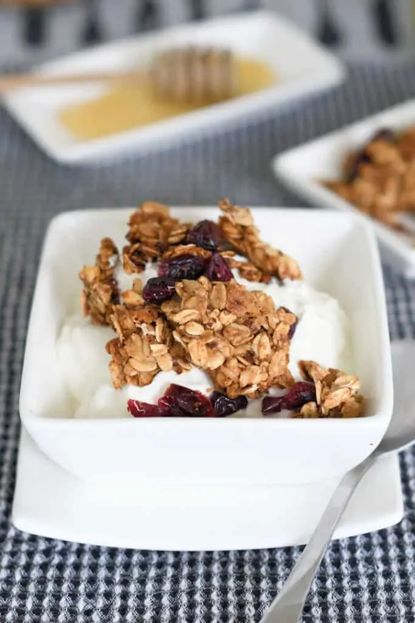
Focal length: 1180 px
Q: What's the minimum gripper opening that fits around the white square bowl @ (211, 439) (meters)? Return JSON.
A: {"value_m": 0.115}
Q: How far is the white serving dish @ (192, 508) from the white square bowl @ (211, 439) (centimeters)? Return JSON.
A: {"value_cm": 3.1}
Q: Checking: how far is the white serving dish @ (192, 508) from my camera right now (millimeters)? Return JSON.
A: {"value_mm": 367}
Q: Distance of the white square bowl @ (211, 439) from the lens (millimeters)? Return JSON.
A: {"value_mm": 348}
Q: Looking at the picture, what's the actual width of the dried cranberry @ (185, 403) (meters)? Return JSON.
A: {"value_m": 0.009}
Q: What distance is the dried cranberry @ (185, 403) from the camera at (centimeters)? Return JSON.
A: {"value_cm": 35.9}
